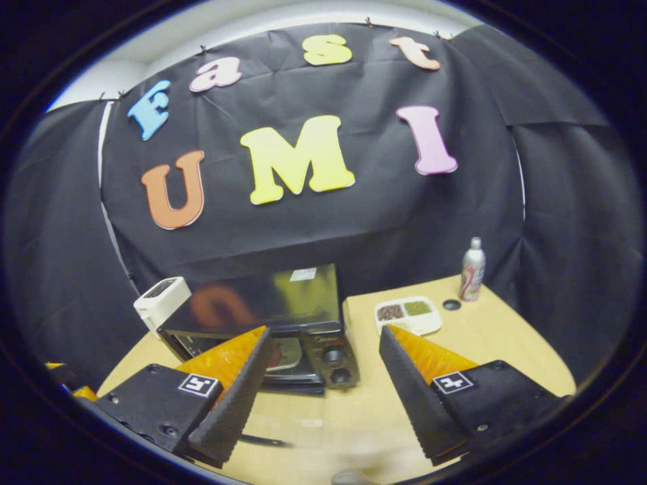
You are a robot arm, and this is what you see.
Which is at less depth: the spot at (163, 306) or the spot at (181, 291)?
The spot at (163, 306) is nearer.
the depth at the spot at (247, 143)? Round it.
25 inches or so.
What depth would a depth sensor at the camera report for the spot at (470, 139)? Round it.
I'd estimate 22 inches.
